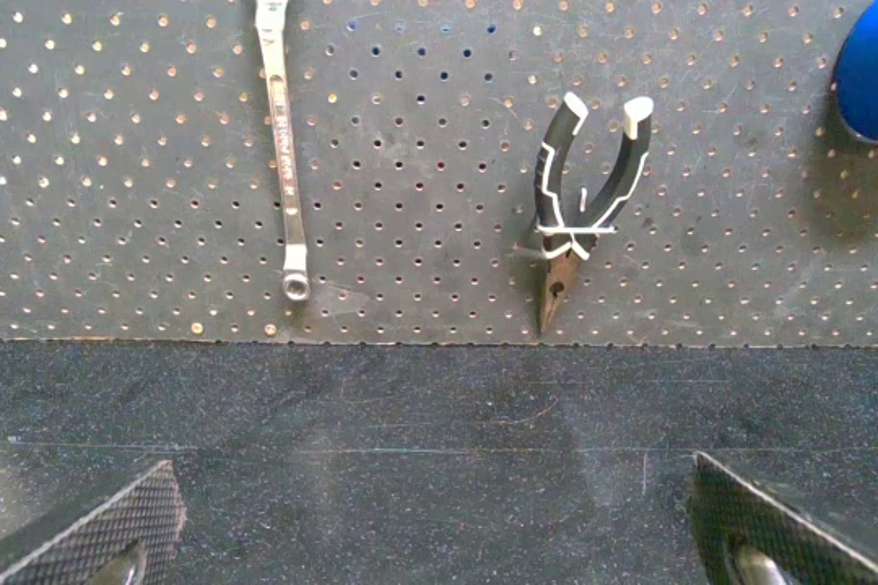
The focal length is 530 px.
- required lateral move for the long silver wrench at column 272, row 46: Left.
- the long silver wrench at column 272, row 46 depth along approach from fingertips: 9.0 in.
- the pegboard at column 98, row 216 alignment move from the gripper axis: Left by 8.8 in, down by 1.2 in.
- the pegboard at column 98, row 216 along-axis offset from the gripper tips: 9.4 in.
